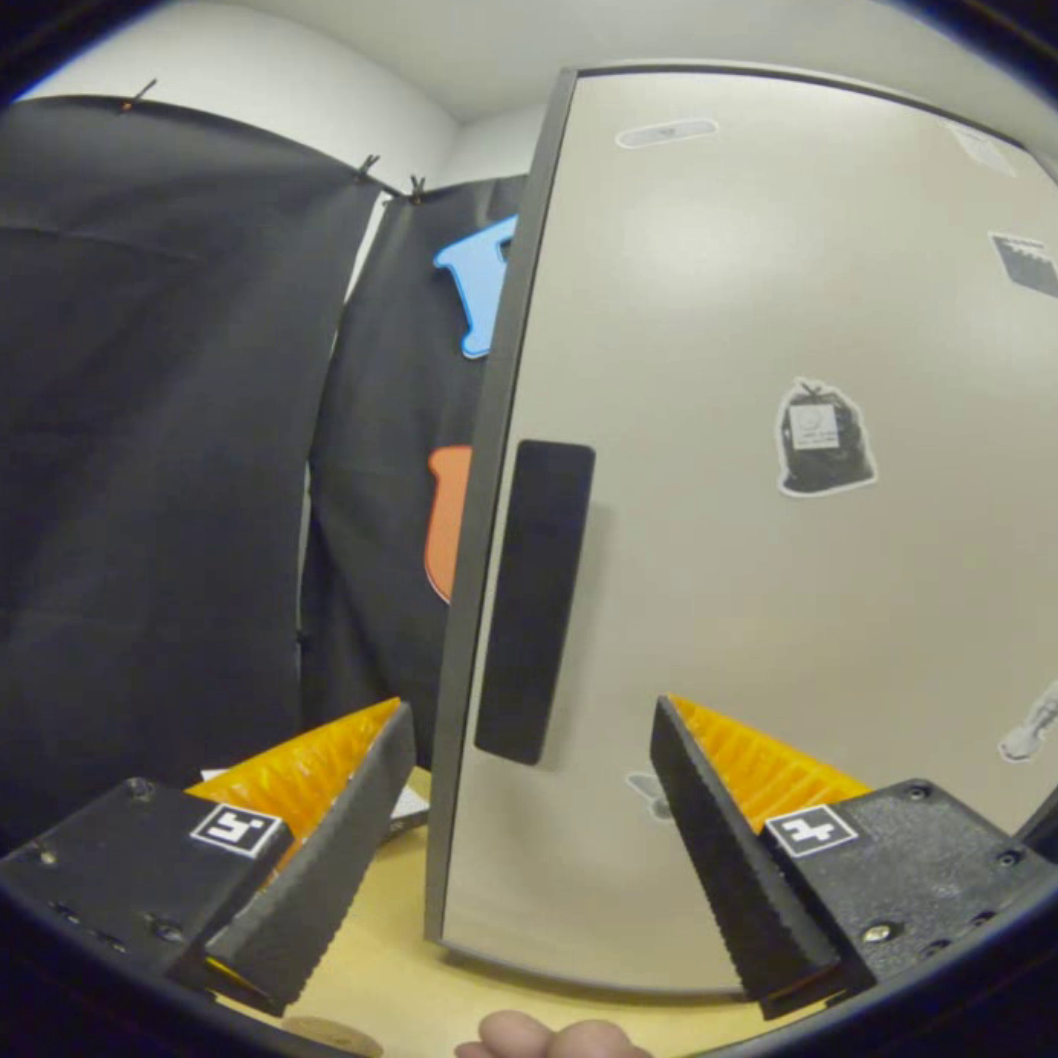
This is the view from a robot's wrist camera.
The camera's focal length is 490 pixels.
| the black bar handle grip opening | 1.3 in. |
